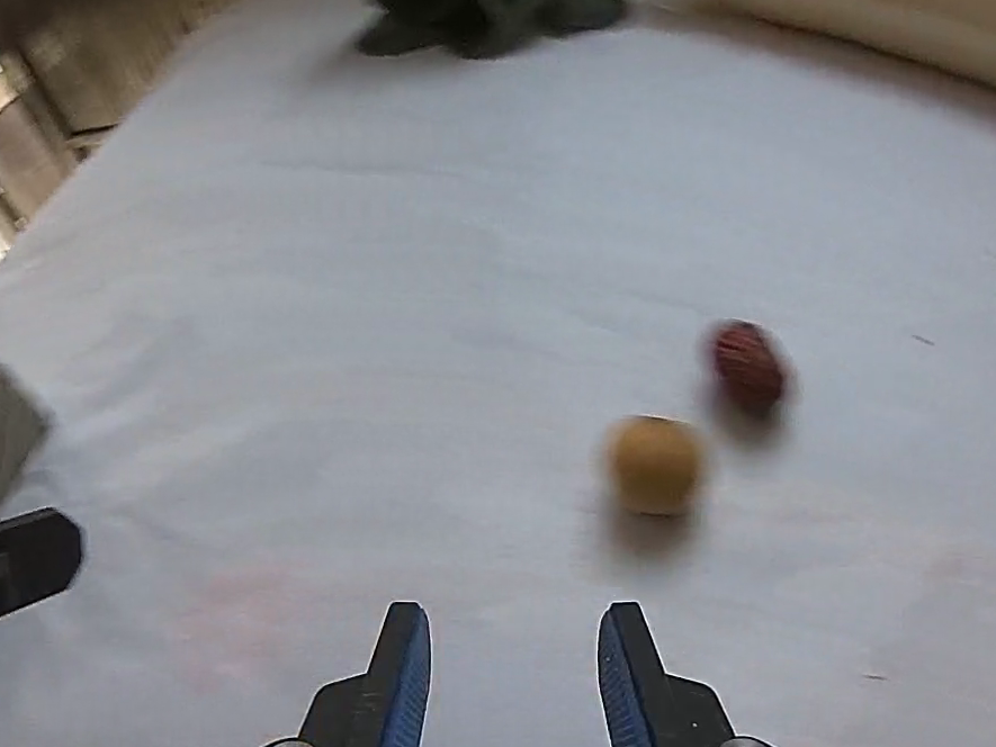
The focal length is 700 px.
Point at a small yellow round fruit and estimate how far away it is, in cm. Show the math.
Position in the image: (655, 456)
Edges: (656, 417), (656, 515)
Span in pixels = 515 − 417 = 98 px
Real span ≈ 2.3 cm
Depth = focal length × real span / span in pixels = 700 × 2.3 / 98 = 16.4 cm
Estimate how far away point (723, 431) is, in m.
0.18
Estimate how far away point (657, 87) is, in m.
0.27
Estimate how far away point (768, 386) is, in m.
0.17
